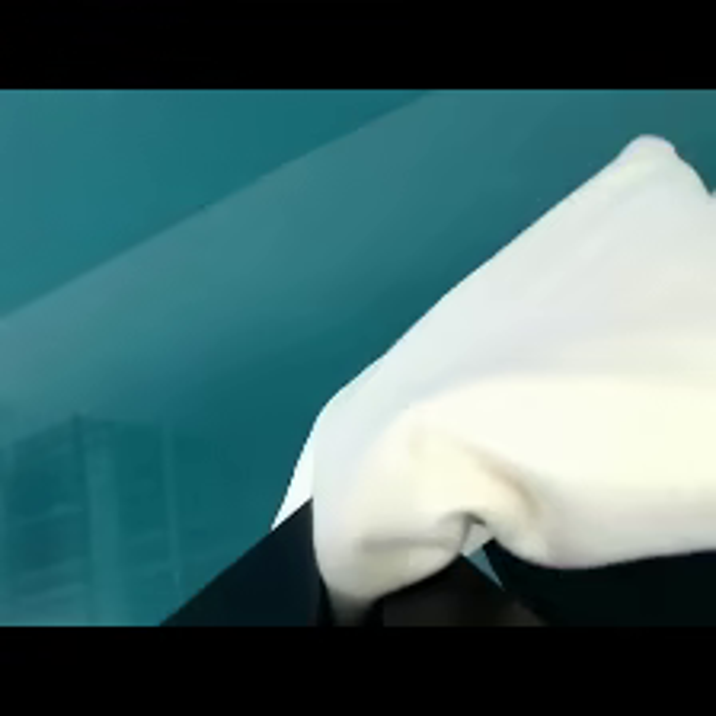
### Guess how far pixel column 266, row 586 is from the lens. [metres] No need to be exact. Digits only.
0.12

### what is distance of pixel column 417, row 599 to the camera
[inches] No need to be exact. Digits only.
4

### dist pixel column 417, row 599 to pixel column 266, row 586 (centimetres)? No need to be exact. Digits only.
2

